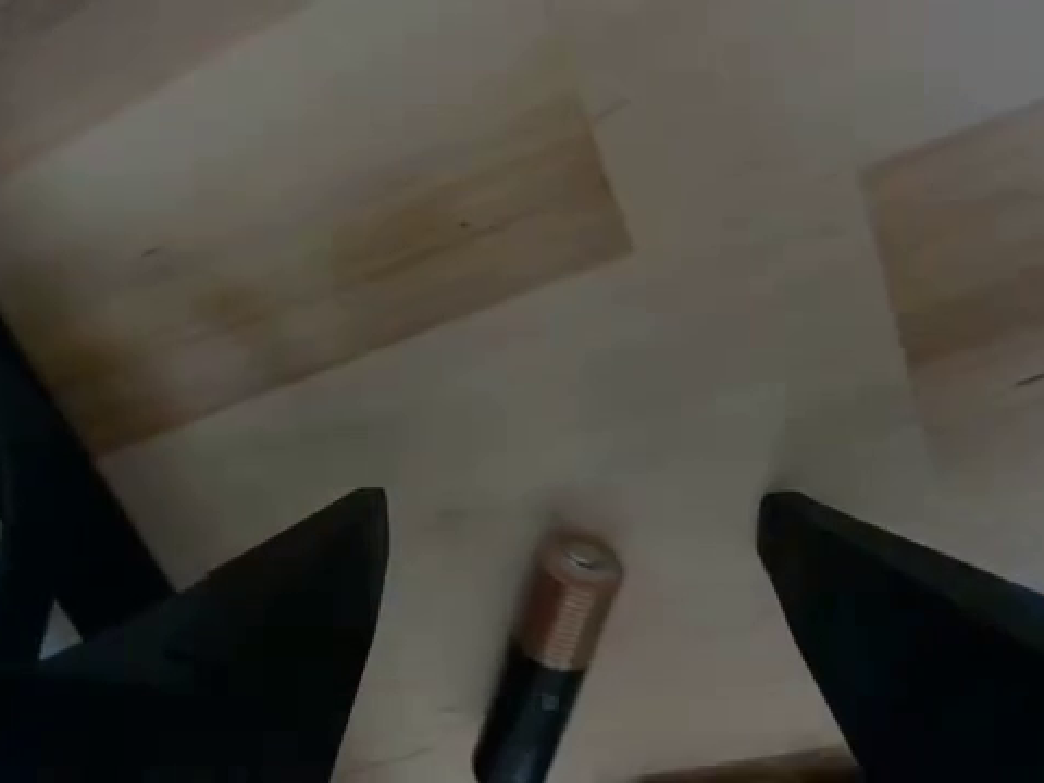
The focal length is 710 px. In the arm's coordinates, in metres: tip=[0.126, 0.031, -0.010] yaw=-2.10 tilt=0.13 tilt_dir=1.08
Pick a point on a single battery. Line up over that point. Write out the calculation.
Single battery: pixel (551, 655)
Where the gripper would land: (577, 517)
Error right in the picture ≈ -0.003 m
Error up in the picture ≈ -0.025 m
Picture right, in the arm's axes = (cos(yaw), sin(yaw)) = (cos(-2.10), sin(-2.10)) = (-0.505, -0.863)
Picture up, in the arm's axes = (-sin(yaw), cos(yaw)) = (0.863, -0.505)
Move = error right × picture right + error up × picture up = -0.003 × (-0.505, -0.863) + (-0.025) × (0.863, -0.505) = (-0.020, 0.015) m
Target = tip + move = (0.126, 0.031) + (-0.020, 0.015) = (0.106, 0.046) m
Length of the move = √((-0.020)² + 0.015²) = 0.025 m
Lined up already (within 0.02 m)? 0.025 ≥ 0.02, so no
